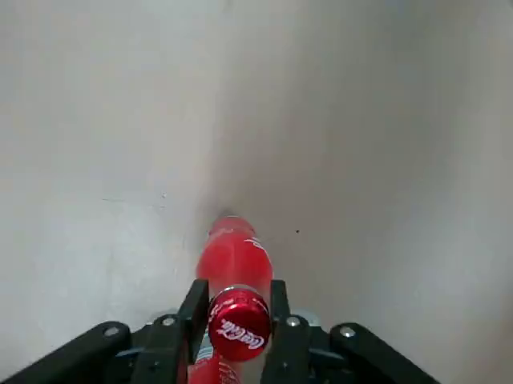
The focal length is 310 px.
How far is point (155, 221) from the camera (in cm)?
30.7
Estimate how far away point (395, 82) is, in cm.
31.5
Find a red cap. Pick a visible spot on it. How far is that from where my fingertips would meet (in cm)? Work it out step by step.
Where the fingertips would meet: at (241, 297), depth ≈ 15.6 cm
Red cap: at (239, 320), depth ≈ 12.6 cm
Forward = object depth - fingertip depth = 12.6 - 15.6 = -3.0 cm
Right of the fingertips ≈ 0.1 cm
Down from the fingertips ≈ 0.0 cm
Distance = √(forward² + right² + down²) = √((-3.0)² + 0.1² + 0.0²) = 3.0 cm
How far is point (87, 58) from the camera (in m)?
0.291
